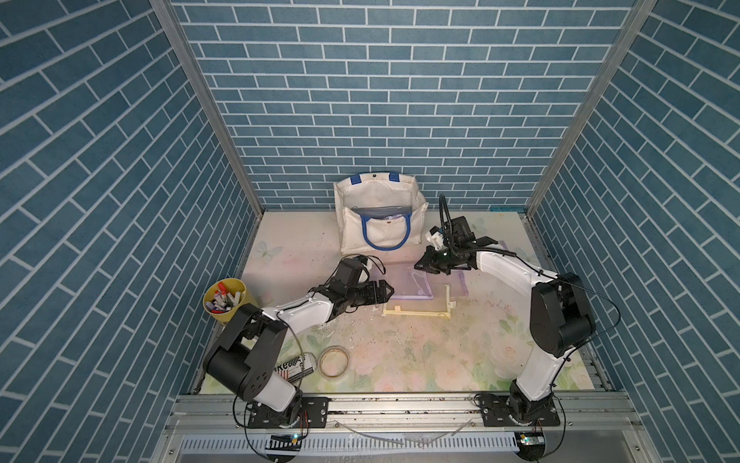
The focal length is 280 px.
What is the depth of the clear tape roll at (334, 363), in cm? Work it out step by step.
Actual size ≈ 9.1 cm
Endpoints: (318, 363), (350, 363)
Size in pixels = 350 - 318 = 32 px
Distance = focal length × actual size / size in pixels = 280 × 9.1 / 32 = 79.6 cm
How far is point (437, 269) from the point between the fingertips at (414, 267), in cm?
10.0
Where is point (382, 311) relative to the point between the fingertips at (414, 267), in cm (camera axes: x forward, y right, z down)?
2.5, -10.2, 14.5
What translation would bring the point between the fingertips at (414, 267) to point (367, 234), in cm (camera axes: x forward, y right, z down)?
5.1, -15.4, -10.8
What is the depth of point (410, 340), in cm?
88.2
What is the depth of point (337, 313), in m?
0.673
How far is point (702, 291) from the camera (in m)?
0.594
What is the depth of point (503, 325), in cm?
91.8
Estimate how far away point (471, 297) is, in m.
0.978
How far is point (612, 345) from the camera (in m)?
0.832
